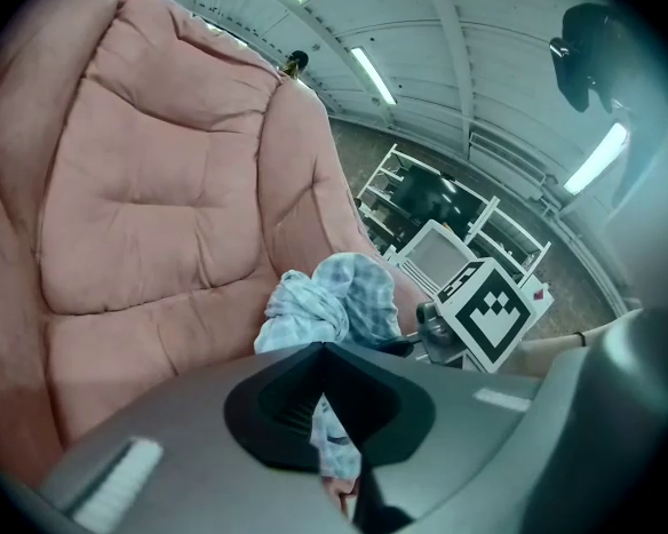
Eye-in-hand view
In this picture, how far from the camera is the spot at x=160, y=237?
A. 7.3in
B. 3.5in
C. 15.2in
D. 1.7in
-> A
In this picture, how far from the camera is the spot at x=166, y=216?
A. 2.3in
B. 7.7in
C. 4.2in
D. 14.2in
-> B
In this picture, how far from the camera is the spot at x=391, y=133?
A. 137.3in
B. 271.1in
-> A
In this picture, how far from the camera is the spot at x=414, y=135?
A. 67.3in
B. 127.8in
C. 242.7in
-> B
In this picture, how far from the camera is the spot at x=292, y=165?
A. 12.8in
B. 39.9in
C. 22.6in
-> A
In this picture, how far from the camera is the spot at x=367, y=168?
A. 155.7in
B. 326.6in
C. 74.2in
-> A
